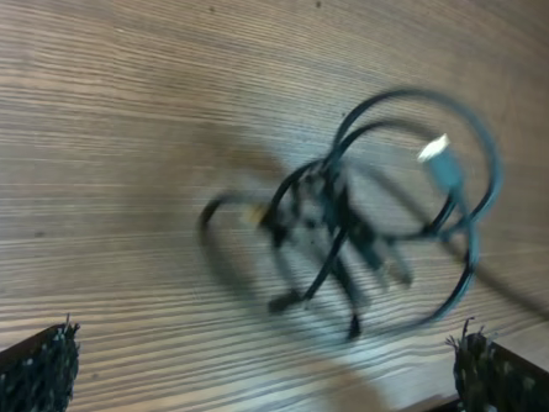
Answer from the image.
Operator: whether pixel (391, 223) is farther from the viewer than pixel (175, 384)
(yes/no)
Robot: Yes
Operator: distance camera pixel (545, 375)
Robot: 0.07 metres
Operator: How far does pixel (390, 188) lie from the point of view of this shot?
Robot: 0.40 metres
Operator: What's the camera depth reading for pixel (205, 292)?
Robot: 0.32 metres
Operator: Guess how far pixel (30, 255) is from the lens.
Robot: 0.24 metres
